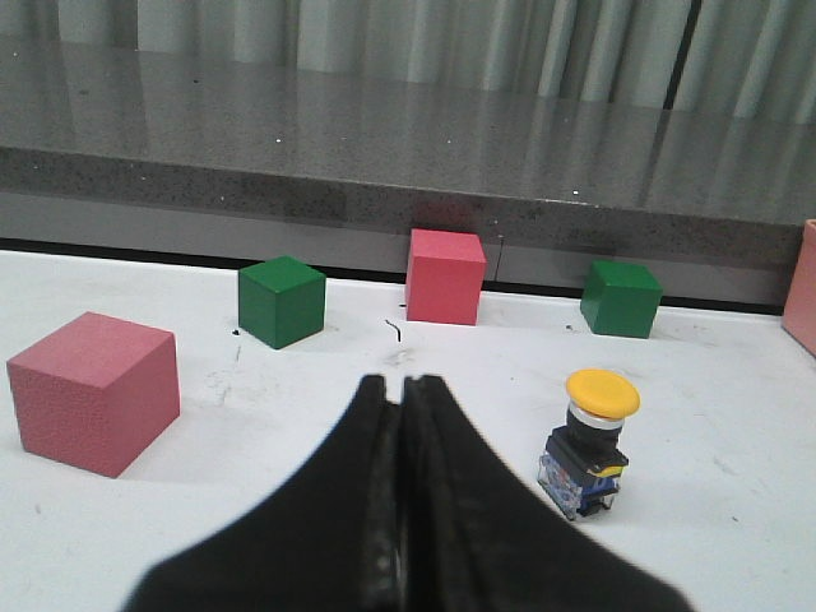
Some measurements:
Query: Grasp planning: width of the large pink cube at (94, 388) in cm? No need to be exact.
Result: 9 cm
